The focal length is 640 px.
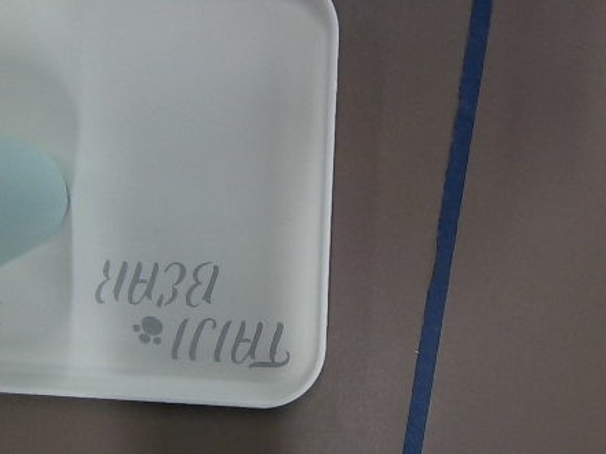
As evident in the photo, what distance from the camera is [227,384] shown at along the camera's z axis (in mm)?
338

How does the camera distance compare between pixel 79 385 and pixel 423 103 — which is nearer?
pixel 423 103

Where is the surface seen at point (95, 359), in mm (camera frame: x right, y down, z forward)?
(-111, 71, 345)

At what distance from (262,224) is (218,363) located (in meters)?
0.078

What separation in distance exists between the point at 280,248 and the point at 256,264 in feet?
0.050

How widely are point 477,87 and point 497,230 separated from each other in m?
0.073

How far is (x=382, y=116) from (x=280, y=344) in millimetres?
130

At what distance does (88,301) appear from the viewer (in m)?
0.343

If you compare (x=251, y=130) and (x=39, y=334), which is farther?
(x=39, y=334)

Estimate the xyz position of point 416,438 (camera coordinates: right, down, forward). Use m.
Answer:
(0.061, 0.113, 0.335)

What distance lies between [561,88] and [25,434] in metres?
0.338

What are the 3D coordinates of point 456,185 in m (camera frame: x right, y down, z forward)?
(0.078, -0.021, 0.320)

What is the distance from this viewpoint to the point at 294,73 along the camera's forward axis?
1.052 feet

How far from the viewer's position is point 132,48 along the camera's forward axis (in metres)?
0.328

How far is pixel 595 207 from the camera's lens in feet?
1.035

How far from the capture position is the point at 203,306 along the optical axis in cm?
33.7

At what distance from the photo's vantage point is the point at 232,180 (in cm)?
32.9

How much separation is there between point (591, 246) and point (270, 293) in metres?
0.166

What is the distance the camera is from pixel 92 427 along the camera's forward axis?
13.83 inches

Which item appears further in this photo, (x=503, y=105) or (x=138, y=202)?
(x=138, y=202)

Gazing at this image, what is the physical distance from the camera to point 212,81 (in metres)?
0.325
